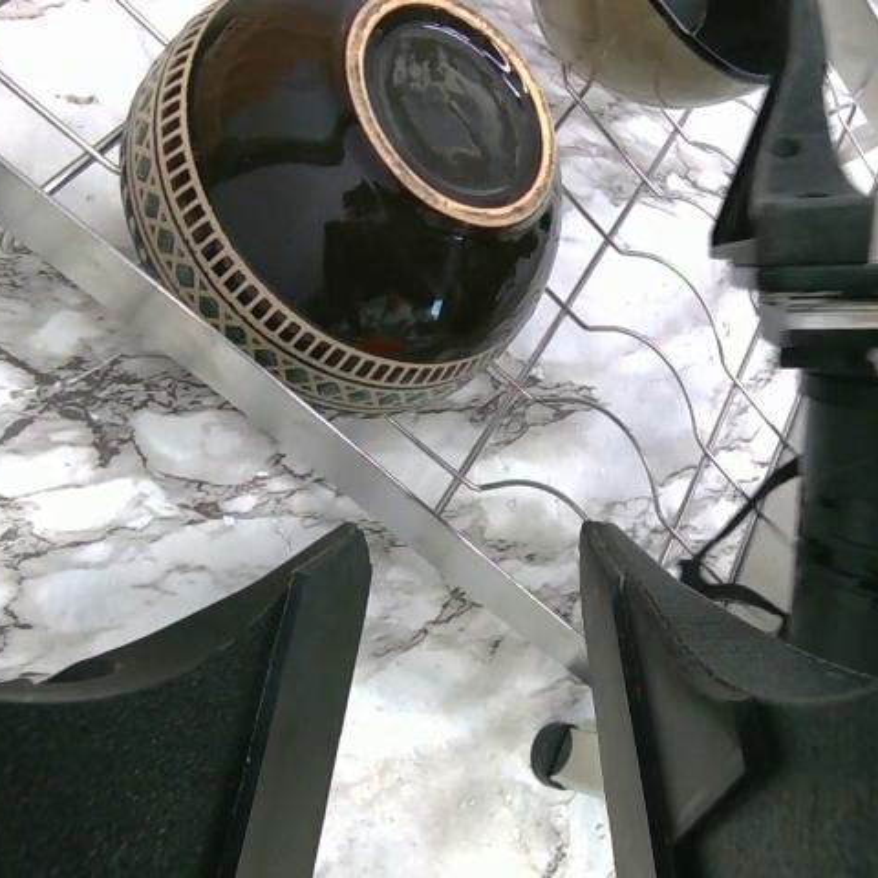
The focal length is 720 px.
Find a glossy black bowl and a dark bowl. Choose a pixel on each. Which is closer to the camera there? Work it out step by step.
Glossy black bowl: at (344, 196), depth ≈ 14.1 cm
Dark bowl: at (657, 53), depth ≈ 22.1 cm
Comparison: 14.1 < 22.1
Answer: glossy black bowl
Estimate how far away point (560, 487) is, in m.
0.29
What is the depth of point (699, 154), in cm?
38.5
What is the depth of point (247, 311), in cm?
14.9
